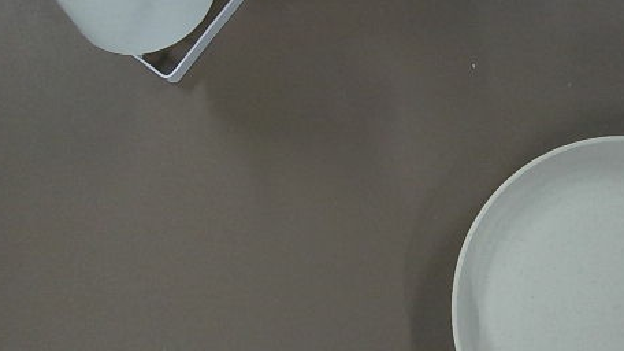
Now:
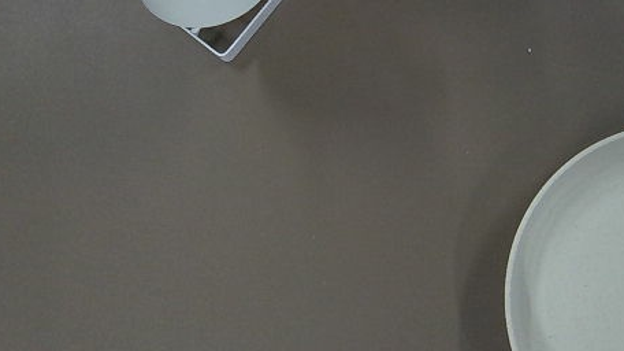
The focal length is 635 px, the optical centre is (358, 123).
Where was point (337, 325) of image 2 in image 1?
[288, 344]
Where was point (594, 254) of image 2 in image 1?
[539, 266]
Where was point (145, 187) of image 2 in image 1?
[93, 211]
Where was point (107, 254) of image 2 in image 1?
[55, 280]
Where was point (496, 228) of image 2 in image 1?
[443, 243]
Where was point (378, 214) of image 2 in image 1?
[327, 232]
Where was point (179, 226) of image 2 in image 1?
[128, 250]
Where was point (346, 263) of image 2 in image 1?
[296, 282]
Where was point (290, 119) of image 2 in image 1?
[238, 140]
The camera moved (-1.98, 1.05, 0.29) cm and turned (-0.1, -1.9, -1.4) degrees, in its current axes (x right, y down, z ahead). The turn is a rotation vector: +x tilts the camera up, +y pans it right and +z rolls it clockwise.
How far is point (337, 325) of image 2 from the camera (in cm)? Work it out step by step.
Match in image 1: (288, 344)
Lens distortion: small
Corrected for the turn = (288, 344) rotated by (0.1, 1.9, 1.4) degrees = (304, 341)
Shift in x = 304 − 337 = -33 px
Pixels from centre = 304 − 358 = -54 px
Depth = (focal length × move right − pixels from centre × move ahead) / shift = (635 × (-1.98) − (-54) × 0.29) / (-33) = (-1257.3 − (-15.66)) / (-33) = -1241.64 / (-33) = 37.6 cm
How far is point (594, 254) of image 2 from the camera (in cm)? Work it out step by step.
Match in image 1: (539, 266)
Lens distortion: small
Corrected for the turn = (539, 266) rotated by (0.1, 1.9, 1.4) degrees = (558, 271)
Shift in x = 558 − 594 = -36 px
Pixels from centre = 558 − 358 = 200 px
Depth = (focal length × move right − pixels from centre × move ahead) / shift = (635 × (-1.98) − 200 × 0.29) / (-36) = (-1257.3 − 58) / (-36) = -1315.3 / (-36) = 36.5 cm
